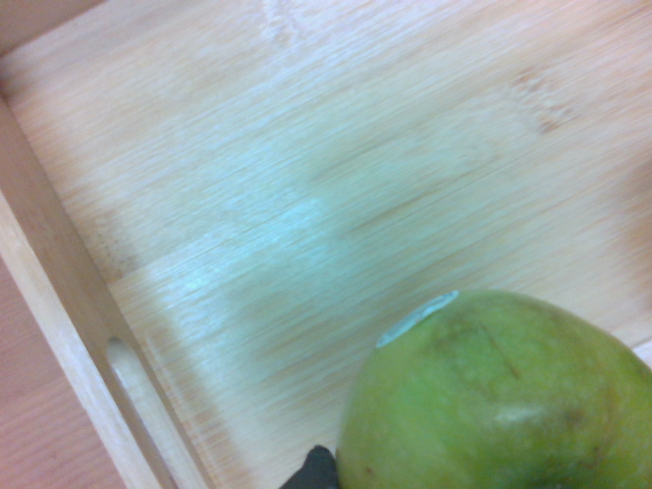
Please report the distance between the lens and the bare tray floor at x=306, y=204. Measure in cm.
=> 18.7 cm
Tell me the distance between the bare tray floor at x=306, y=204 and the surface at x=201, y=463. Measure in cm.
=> 8.3 cm
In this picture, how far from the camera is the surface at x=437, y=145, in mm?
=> 188 mm
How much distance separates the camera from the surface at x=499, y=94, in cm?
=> 18.9 cm
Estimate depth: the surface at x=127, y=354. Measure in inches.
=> 7.0 in
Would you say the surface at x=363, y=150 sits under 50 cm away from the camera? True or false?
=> true
